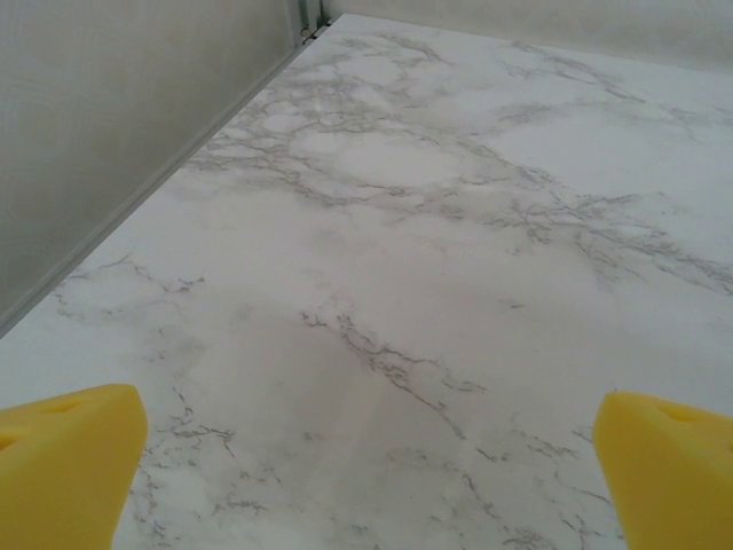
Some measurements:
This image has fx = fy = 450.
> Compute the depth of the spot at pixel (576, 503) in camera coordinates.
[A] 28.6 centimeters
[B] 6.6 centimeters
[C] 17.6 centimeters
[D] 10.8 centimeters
C
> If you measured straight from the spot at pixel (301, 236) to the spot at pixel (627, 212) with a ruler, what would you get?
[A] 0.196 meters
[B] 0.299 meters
A
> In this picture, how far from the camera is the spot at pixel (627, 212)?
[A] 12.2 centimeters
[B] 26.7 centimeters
B
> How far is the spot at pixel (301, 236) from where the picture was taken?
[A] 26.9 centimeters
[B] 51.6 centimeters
A
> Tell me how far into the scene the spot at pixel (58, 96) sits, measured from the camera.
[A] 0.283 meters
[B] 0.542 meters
A
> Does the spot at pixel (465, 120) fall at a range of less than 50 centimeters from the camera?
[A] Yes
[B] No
A
